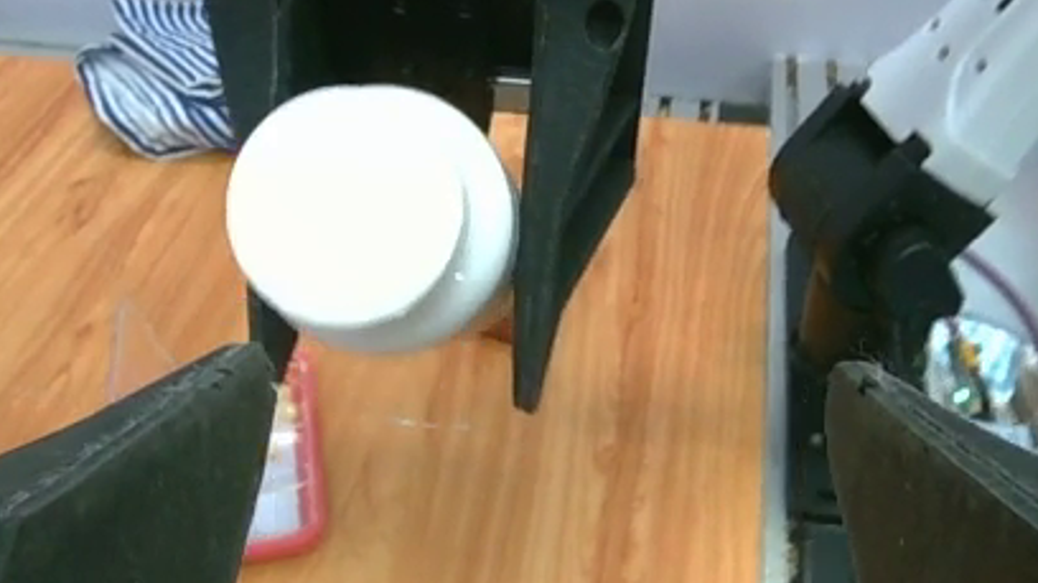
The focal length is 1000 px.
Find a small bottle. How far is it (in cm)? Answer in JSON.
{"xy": [372, 202], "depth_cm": 16.0}
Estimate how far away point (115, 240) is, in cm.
60.1
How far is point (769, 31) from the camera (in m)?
0.750
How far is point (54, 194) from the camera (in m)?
0.634
